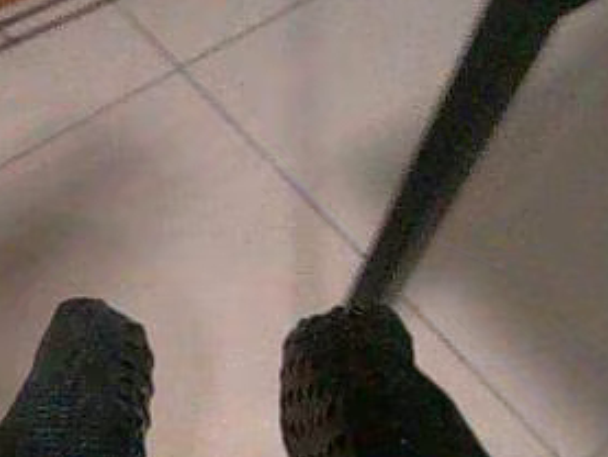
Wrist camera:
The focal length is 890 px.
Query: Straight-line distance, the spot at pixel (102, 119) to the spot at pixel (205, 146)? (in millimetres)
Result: 115 mm.
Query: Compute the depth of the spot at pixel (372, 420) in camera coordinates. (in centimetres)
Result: 7.9 cm.
